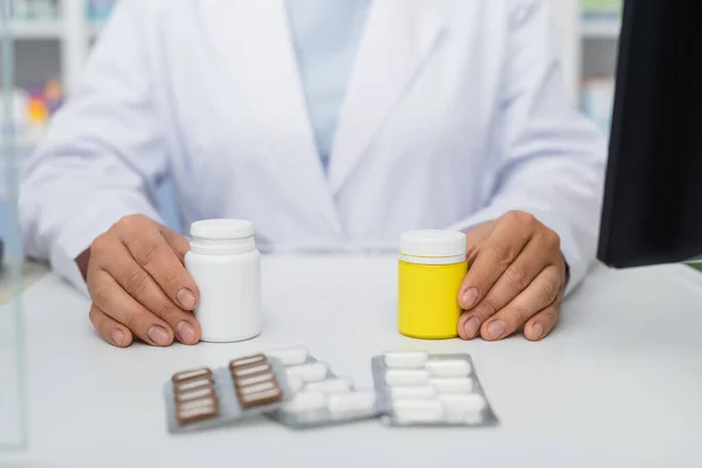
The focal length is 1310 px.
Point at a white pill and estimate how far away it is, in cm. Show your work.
Location: (351, 405)
Edge pixels: (328, 407), (374, 401)
Span in the image = sqrt((374 - 328)^2 + (407 - 401)^2) = 46 px
Actual span: about 2.5 cm
Distance = focal length * actual span / span in the image = 1310 * 2.5 / 46 = 71.2 cm
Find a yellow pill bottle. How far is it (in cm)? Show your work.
Location: (431, 283)
Edge pixels: (426, 338), (434, 231)
Span in the image = sqrt((434 - 426)^2 + (338 - 231)^2) = 107 px
Actual span: about 6.9 cm
Distance = focal length * actual span / span in the image = 1310 * 6.9 / 107 = 84.5 cm
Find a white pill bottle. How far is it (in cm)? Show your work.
Location: (226, 279)
Edge pixels: (219, 219), (233, 341)
Span in the image = sqrt((233 - 219)^2 + (341 - 219)^2) = 123 px
Actual span: about 7.8 cm
Distance = focal length * actual span / span in the image = 1310 * 7.8 / 123 = 83.1 cm
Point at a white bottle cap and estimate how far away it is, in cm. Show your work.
Location: (433, 246)
Edge pixels: (400, 245), (465, 246)
Span in the image = sqrt((465 - 400)^2 + (246 - 245)^2) = 65 px
Actual span: about 4.1 cm
Distance = focal length * actual span / span in the image = 1310 * 4.1 / 65 = 82.6 cm
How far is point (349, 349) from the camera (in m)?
0.827
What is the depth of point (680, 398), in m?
0.748
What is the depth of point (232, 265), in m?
0.825
